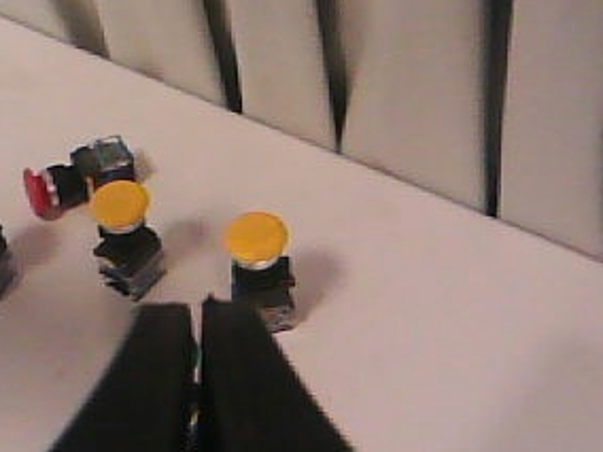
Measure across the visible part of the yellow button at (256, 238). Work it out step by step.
Physical size ~ 3.6 cm
Endpoints: (226, 238), (287, 238)
Apparent size = 287 - 226 = 61 px
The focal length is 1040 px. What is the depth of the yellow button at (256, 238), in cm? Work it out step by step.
Depth = focal length * physical size / apparent size = 1040 * 3.6 / 61 = 61.4 cm
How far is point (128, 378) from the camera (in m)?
0.093
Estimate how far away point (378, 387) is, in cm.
62.3
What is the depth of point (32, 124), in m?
0.840
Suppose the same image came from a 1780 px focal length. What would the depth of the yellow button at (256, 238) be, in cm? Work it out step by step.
Depth = focal length * physical size / apparent size = 1780 * 3.6 / 61 = 105.0 cm
